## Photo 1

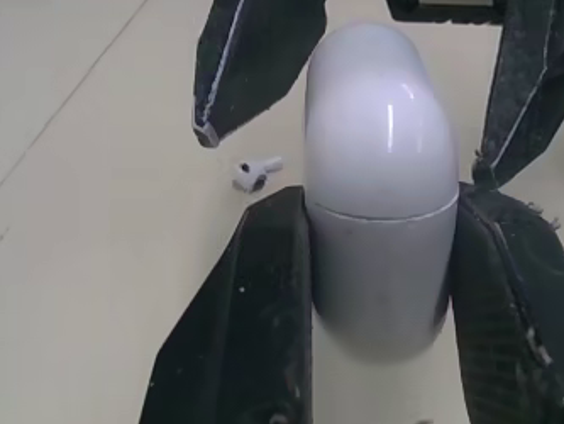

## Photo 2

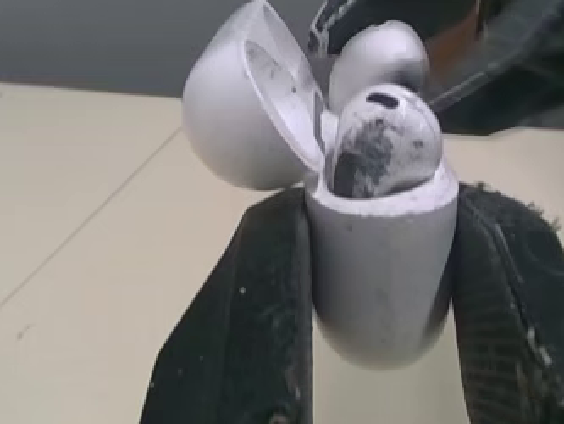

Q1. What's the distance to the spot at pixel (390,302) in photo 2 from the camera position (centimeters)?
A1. It's about 8.3 centimeters away.

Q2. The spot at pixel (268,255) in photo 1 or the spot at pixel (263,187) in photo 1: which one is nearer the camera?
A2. The spot at pixel (268,255) in photo 1 is closer to the camera.

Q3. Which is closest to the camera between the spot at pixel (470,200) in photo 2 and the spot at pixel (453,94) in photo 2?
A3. The spot at pixel (470,200) in photo 2 is the nearer one.

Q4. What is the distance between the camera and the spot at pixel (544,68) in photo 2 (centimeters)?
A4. Approximately 10.9 centimeters.

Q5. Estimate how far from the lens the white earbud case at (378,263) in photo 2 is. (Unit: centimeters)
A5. Its depth is about 8.0 centimeters.

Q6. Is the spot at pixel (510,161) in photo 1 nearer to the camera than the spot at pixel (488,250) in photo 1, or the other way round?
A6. The spot at pixel (488,250) in photo 1 is the nearer one.

